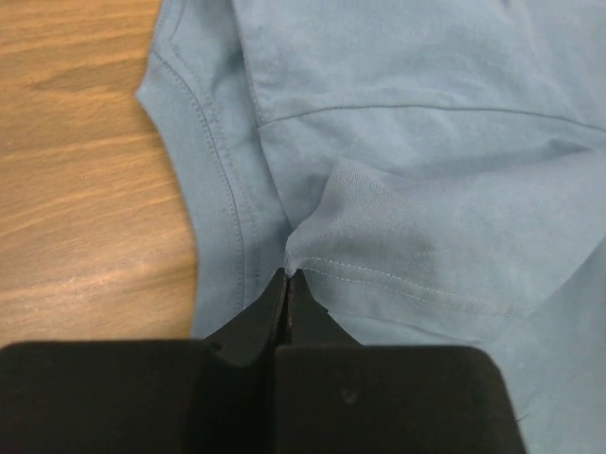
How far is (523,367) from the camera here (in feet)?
0.649

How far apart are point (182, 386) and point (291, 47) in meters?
0.173

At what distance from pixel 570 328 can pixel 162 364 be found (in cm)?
24.4

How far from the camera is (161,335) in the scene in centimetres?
16.0

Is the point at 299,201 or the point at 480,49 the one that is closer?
the point at 299,201

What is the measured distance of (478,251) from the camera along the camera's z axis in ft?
0.538

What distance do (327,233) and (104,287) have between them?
9.7 centimetres

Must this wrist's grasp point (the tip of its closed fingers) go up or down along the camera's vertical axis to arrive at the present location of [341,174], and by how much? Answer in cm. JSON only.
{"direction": "up", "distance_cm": 4.4}

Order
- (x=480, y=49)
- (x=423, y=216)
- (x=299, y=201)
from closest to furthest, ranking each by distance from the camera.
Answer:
(x=423, y=216), (x=299, y=201), (x=480, y=49)

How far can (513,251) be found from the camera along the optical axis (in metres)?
0.168

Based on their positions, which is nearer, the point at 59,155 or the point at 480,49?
the point at 59,155

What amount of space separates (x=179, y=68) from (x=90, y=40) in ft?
0.134

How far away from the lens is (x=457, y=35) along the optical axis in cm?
19.2

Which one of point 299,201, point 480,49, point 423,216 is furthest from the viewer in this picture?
point 480,49

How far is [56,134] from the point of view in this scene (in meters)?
0.158

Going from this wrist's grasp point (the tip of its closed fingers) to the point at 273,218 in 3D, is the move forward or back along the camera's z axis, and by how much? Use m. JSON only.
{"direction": "forward", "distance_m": 0.026}

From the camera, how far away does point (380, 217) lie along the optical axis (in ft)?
0.500

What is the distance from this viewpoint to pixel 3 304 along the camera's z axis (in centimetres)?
14.6

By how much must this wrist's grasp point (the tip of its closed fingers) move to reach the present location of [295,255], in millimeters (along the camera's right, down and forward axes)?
(2, -9, 2)

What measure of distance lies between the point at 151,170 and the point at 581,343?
0.249 meters

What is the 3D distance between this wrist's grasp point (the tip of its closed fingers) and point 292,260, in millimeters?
7

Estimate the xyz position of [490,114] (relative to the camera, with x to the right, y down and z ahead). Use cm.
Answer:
(10.2, -6.4, 20.3)

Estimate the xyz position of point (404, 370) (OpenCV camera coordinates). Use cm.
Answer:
(0.8, 1.2, 3.2)

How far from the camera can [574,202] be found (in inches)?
7.02

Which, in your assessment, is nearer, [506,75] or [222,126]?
[222,126]

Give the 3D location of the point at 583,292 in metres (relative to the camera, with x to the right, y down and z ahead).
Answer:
(0.162, 0.036, 0.213)

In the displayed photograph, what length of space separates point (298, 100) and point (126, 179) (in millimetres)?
86
